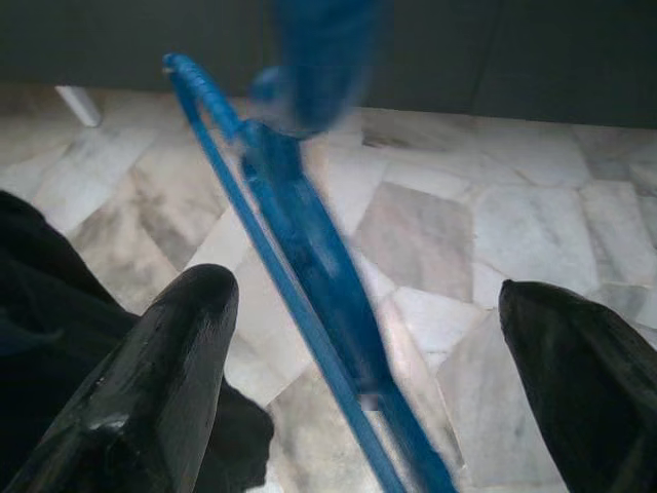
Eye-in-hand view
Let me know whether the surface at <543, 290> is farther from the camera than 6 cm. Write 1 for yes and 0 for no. 1
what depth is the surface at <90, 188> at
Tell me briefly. The camera is 105.3 cm from the surface at <90, 188>.
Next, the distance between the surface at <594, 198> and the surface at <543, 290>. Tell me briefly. Roughly 108.0 cm in a straight line.
